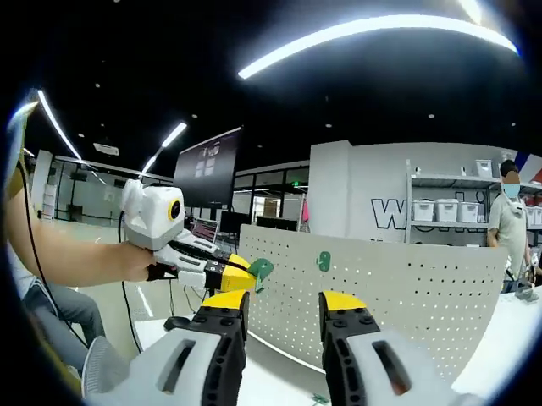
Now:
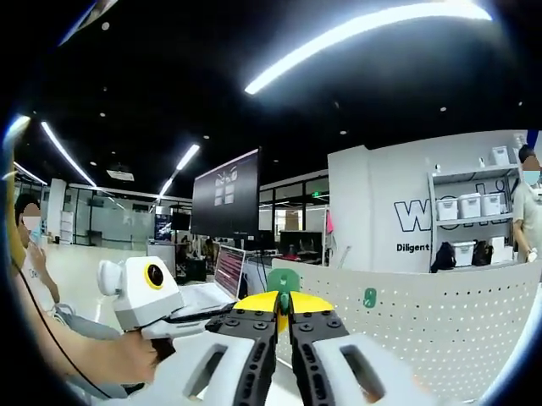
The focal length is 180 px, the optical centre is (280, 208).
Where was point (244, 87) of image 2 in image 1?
[238, 70]
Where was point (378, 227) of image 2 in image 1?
[353, 220]
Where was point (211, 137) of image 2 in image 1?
[199, 116]
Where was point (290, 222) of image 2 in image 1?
[267, 209]
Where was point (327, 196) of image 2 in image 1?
[306, 187]
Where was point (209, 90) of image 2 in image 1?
[204, 71]
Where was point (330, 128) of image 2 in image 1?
[317, 121]
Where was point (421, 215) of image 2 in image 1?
[397, 214]
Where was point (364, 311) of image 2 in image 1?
[320, 274]
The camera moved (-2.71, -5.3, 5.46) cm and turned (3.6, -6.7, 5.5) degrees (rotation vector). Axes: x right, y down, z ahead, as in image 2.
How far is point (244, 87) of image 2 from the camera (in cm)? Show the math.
Same point in image 1: (238, 70)
Lens distortion: too large to triangulate
Estimated depth ≈ 145.4 cm
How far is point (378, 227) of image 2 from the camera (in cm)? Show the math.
Same point in image 1: (353, 220)
Lens distortion: too large to triangulate
Estimated depth ≈ 253.6 cm
